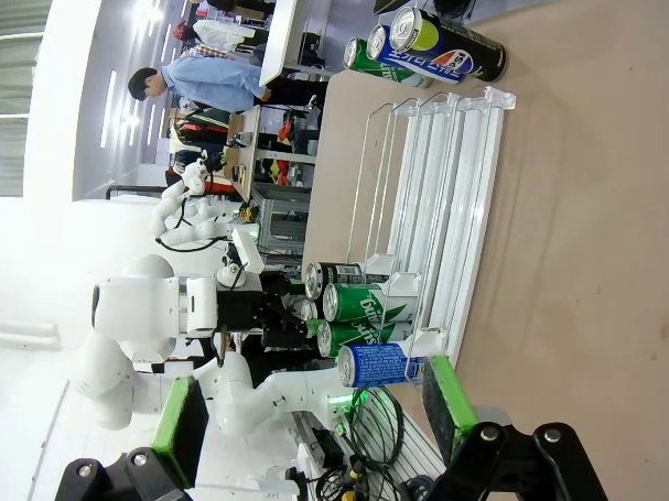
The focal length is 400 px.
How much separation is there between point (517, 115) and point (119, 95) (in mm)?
5279

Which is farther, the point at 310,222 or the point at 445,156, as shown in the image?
the point at 310,222

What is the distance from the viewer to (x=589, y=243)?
32.1 cm

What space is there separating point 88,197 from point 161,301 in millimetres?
4359

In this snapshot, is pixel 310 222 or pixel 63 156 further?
pixel 63 156

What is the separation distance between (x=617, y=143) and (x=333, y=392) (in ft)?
3.068

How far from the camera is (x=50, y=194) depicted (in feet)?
11.025

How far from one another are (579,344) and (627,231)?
0.114m

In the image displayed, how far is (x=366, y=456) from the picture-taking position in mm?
947

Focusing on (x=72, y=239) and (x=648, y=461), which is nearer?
(x=648, y=461)

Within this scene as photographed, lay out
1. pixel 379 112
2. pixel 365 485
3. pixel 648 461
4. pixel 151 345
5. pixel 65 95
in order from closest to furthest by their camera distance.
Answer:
1. pixel 648 461
2. pixel 151 345
3. pixel 379 112
4. pixel 365 485
5. pixel 65 95

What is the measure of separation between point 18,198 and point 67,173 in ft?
2.118

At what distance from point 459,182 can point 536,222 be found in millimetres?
141

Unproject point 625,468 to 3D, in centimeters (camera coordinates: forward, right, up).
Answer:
(24.5, 25.3, -18.8)

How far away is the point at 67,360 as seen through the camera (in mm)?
3411

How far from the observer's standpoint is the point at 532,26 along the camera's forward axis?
0.377 metres

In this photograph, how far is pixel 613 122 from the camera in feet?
0.957

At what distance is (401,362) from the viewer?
0.473m

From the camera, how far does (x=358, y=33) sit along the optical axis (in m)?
3.093

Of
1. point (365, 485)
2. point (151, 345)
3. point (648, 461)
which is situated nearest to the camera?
point (648, 461)

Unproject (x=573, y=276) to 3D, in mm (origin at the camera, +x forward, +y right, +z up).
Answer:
(335, 227, -24)

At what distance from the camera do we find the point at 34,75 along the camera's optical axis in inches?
120.43

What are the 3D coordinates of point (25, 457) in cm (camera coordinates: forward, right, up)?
(213.3, -240.6, -157.1)
